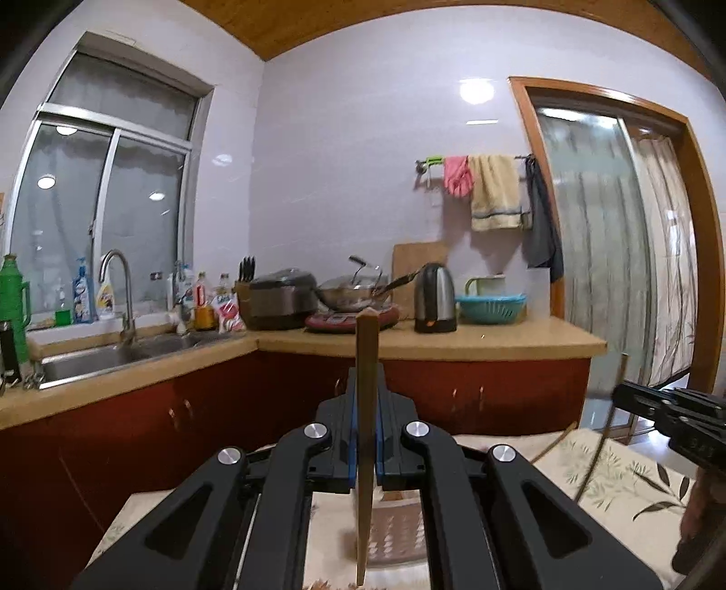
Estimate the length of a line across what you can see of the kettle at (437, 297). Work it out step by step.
Actual span ≈ 13.5 cm
Endpoints: (414, 297), (454, 297)
Apparent span = 454 - 414 = 40 px
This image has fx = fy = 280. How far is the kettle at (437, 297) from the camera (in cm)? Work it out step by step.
Distance from the camera = focal length * actual span / apparent span = 280 * 13.5 / 40 = 94.5 cm
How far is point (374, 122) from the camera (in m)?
1.304
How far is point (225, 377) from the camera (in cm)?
80.9
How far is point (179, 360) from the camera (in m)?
0.644
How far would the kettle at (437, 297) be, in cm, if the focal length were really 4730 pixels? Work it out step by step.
Distance from the camera = focal length * actual span / apparent span = 4730 * 13.5 / 40 = 1596.4 cm
